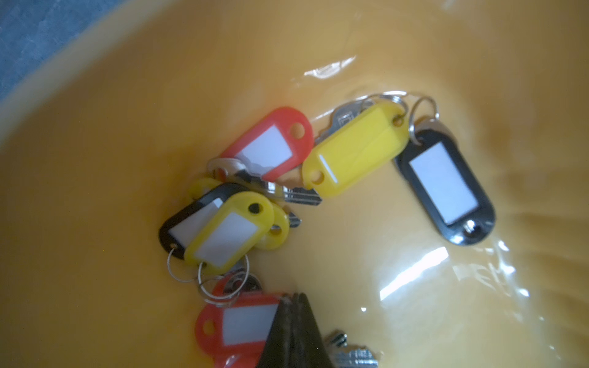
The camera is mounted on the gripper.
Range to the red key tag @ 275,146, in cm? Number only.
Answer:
8.7
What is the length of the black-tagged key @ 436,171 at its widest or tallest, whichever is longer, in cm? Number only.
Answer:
4.4
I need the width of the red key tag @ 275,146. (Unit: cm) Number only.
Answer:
3.2
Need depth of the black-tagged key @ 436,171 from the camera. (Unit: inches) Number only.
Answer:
3.2
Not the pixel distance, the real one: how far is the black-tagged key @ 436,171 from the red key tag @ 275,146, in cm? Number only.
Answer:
6.6
